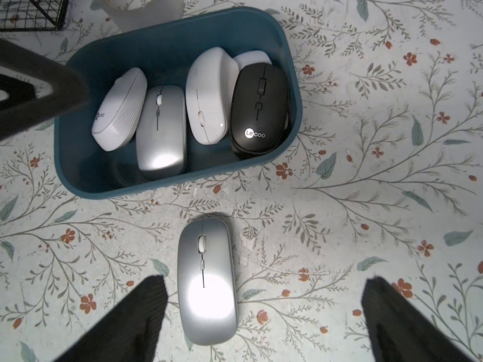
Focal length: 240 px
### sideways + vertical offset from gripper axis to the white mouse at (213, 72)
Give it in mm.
left 61 mm / up 40 mm

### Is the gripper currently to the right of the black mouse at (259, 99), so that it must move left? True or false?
true

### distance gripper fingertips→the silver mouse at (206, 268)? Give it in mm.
166 mm

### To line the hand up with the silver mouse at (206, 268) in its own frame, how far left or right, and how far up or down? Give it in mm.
left 62 mm / down 115 mm

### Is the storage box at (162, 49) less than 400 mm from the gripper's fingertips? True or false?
true

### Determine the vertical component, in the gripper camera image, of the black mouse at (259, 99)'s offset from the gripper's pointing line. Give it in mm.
up 22 mm

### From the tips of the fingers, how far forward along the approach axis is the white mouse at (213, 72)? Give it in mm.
210 mm

